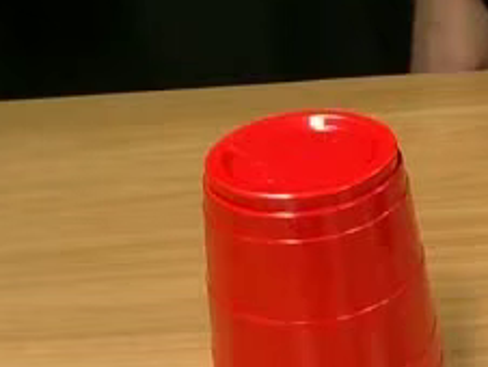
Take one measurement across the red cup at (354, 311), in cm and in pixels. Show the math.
Real span ≈ 7.2 cm
Opposite edges: (212, 317), (432, 309)
Apparent span = √((432 - 212)² + (317 - 309)²) = 220 px
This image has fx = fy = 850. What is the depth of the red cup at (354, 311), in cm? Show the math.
Distance = focal length × real span / apparent span = 850 × 7.2 / 220 = 27.8 cm
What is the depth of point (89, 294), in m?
0.408
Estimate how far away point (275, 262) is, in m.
0.247
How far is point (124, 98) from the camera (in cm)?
62.1
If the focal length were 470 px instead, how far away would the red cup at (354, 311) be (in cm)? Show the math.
Distance = focal length × real span / apparent span = 470 × 7.2 / 220 = 15.4 cm
